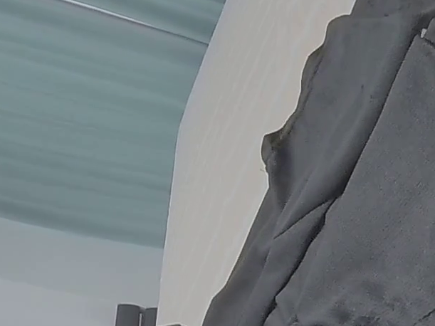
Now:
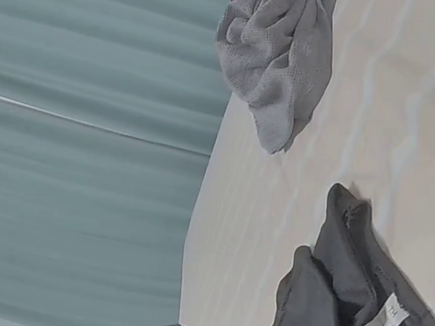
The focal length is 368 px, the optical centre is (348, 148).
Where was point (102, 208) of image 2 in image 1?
[99, 96]
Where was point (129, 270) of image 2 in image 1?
[124, 162]
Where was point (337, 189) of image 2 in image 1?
out of view
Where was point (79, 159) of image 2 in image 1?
[77, 45]
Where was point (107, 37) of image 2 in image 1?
out of view
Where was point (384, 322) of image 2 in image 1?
out of view
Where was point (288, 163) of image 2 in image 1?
out of view
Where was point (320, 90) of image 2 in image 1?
out of view
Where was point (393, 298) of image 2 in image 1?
out of view
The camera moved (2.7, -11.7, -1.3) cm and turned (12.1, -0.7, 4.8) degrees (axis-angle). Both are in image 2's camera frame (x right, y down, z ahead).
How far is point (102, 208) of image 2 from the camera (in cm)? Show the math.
Match in image 1: (99, 96)
Lens distortion: too large to triangulate
Estimated depth ≈ 171.6 cm
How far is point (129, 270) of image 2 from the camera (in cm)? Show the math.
Match in image 1: (124, 162)
Lens distortion: too large to triangulate
Estimated depth ≈ 194.5 cm
